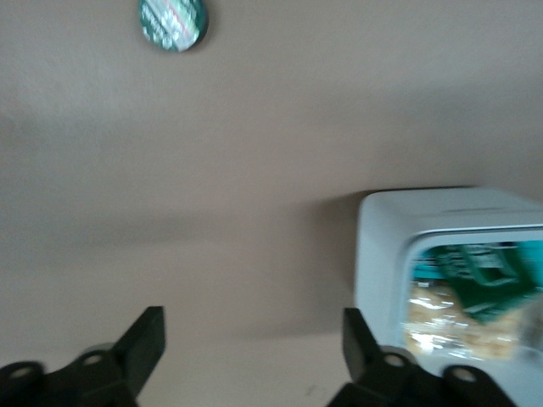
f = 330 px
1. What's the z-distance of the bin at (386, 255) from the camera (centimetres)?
roughly 25.3 centimetres
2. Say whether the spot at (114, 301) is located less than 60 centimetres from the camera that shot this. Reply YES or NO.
YES
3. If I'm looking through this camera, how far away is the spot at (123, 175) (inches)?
roughly 12.3 inches
